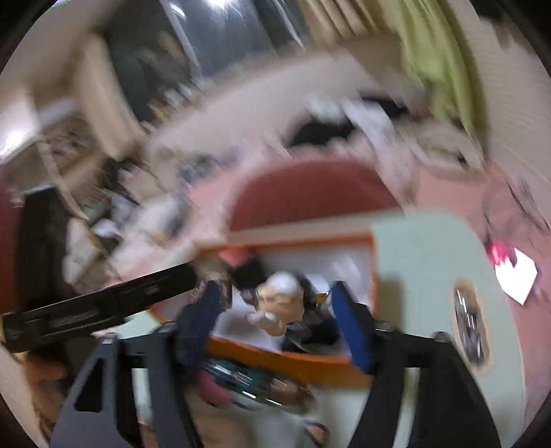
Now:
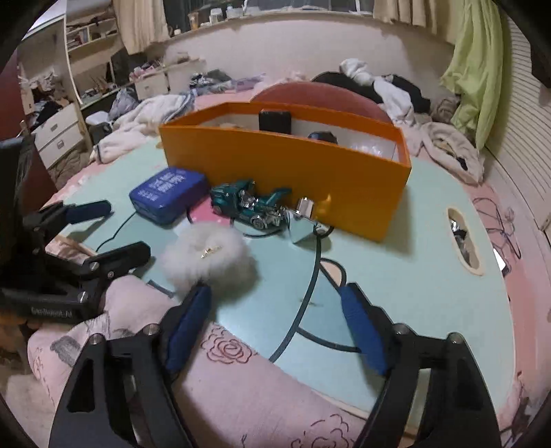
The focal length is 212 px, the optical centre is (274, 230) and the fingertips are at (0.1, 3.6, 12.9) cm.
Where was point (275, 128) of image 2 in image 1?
[246, 275]
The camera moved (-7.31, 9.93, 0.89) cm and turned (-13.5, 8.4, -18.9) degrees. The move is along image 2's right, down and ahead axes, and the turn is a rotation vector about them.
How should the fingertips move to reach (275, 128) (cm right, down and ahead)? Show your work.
Match in image 1: (246, 275)
Lens distortion: too large to triangulate
Estimated depth: about 23.1 cm
Right of the camera: about 0.1 cm
Down from the camera: about -12.2 cm
From the fingertips = (right, down, depth) - fingertips = (0.1, -12.2, 23.1) - (0.1, 3.6, 12.9) = (0.0, -15.8, 10.2) cm
Between the fingers? no
